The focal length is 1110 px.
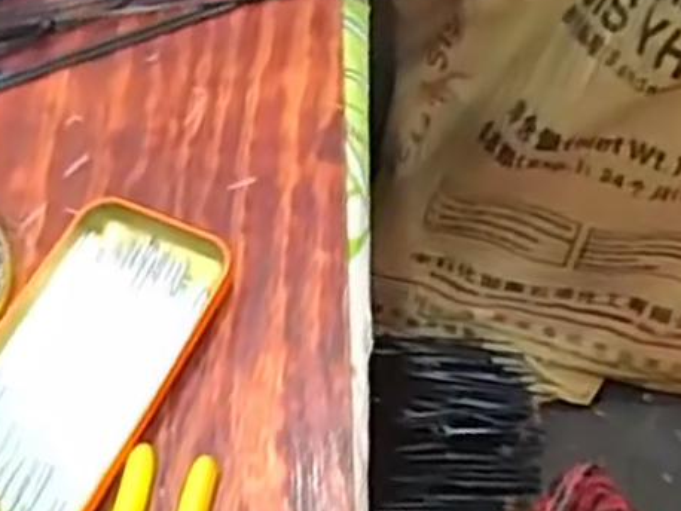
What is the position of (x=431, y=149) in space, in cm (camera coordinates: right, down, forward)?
(10.3, -12.0, 124.4)

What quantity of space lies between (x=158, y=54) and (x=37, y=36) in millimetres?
61

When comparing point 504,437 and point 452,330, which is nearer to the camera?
point 504,437

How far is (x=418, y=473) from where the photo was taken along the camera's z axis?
42.59 inches

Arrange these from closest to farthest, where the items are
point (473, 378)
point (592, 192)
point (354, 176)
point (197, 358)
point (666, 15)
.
point (197, 358)
point (354, 176)
point (666, 15)
point (592, 192)
point (473, 378)

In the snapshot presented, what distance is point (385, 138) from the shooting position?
1247 mm

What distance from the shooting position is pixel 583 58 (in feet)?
3.124

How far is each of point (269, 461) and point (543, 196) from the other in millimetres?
634

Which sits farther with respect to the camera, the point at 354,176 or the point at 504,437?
the point at 504,437

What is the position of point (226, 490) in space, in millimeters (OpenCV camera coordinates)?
(-45, 94, 445)

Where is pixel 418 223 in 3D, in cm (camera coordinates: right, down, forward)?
(8.0, -3.3, 112.5)

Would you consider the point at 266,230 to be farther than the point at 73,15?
No

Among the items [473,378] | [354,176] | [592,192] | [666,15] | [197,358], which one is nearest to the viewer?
[197,358]

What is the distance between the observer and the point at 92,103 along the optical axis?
547mm

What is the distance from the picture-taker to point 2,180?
524 millimetres

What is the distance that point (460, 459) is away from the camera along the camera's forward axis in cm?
108.7

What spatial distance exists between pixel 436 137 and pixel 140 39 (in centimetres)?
69.6

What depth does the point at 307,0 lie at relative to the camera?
22.17 inches

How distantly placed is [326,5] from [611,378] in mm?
772

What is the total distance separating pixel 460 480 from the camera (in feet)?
3.570

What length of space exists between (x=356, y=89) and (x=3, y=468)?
0.826 feet

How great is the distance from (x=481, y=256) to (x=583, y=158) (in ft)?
0.593

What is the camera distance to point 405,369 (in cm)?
115.0
